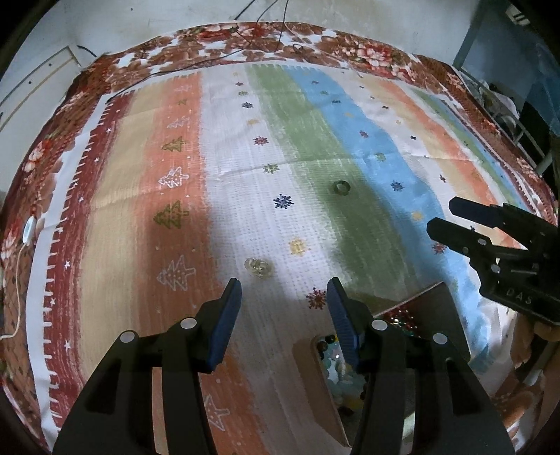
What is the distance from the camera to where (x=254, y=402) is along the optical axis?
0.468 ft

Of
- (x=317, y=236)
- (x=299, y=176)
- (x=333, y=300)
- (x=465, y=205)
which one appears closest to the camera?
(x=333, y=300)

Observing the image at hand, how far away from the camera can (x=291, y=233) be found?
235 mm

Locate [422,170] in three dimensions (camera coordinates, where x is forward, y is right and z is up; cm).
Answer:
(32.7, 25.7, 11.2)

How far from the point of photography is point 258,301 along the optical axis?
19.3 cm

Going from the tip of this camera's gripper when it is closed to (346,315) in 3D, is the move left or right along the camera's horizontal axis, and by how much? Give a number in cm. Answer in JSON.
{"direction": "right", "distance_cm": 2.8}

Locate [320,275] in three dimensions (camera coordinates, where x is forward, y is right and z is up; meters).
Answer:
(0.216, 0.038, -0.046)

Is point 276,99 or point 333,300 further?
point 276,99

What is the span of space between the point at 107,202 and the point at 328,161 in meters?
0.325

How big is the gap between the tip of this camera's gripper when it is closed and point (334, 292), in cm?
3.6

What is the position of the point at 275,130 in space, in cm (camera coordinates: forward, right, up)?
(32.2, -1.2, 16.4)

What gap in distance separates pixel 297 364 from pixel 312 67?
0.701 meters

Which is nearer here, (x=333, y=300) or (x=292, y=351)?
(x=333, y=300)

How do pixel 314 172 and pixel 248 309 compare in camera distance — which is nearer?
pixel 248 309

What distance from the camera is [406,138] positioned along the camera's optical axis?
0.371 metres

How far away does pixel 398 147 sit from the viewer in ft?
1.137

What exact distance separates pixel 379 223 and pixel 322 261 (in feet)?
0.323

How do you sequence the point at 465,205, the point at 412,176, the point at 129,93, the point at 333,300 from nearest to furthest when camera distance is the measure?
the point at 333,300 → the point at 465,205 → the point at 412,176 → the point at 129,93

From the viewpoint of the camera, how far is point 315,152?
0.307m

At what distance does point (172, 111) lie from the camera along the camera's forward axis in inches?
12.86

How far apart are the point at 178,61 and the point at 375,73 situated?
69.0 centimetres

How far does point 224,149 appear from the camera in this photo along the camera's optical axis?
11.28 inches

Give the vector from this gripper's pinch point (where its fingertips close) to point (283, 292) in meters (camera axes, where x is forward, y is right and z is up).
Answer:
(0.072, 0.001, -0.024)

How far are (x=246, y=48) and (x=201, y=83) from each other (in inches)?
12.34

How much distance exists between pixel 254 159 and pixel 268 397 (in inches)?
11.10

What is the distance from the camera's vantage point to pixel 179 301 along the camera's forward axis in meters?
0.179

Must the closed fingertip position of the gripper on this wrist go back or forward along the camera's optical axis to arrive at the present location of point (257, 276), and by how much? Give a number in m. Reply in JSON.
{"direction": "forward", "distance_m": 0.075}
